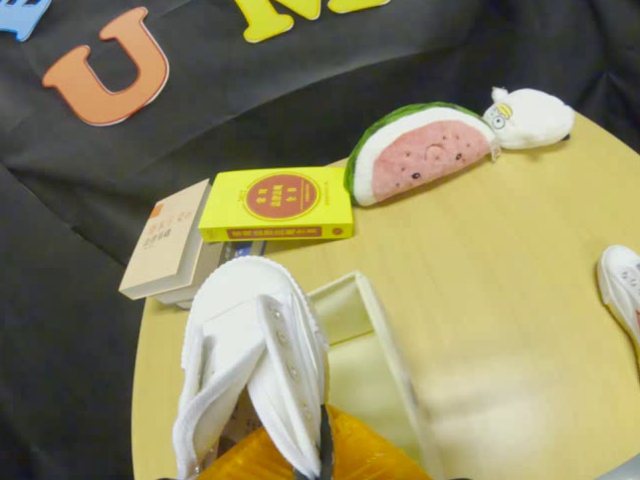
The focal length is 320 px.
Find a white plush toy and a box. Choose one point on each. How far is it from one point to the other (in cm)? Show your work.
White plush toy: pixel (530, 119), depth: about 44.8 cm
Box: pixel (282, 203), depth: about 54.9 cm
Offset in the image plane: about 49.9 cm
Depth offset = 54.9 - 44.8 = 10.1 cm
Distance = sqrt(offset in the image plane^2 + depth offset^2) = sqrt(49.9^2 + 10.1^2) = 50.9 cm
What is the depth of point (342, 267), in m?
0.521
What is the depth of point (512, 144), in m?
0.504
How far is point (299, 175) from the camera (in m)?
0.595
